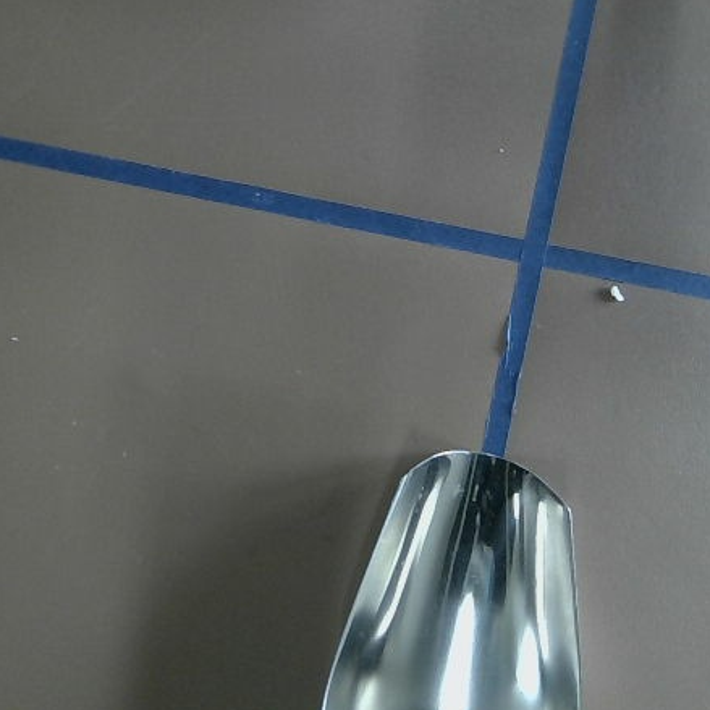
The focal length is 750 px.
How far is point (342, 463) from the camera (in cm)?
32.2
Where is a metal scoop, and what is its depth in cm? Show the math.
Location: (460, 636)
Endpoints: (359, 591), (574, 591)
Apparent span = 574 - 359 = 215 px
Physical span ~ 8.8 cm
Depth = focal length * physical span / apparent span = 750 * 8.8 / 215 = 30.7 cm
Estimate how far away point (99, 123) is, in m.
0.33
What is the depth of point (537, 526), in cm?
30.5
